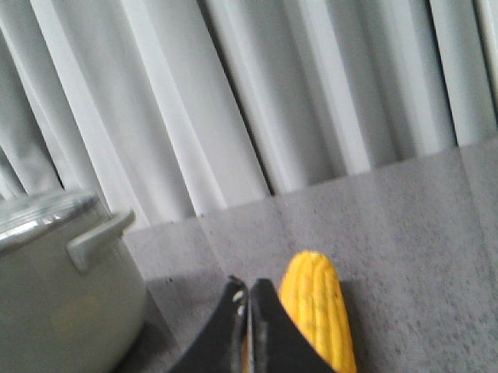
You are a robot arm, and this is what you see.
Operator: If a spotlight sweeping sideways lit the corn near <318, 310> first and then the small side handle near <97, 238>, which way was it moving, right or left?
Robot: Left
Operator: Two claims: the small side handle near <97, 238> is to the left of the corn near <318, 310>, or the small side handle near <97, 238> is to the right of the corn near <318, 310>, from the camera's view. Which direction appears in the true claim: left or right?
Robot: Left
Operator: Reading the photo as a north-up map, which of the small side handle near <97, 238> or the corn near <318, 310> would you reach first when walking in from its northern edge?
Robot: The small side handle
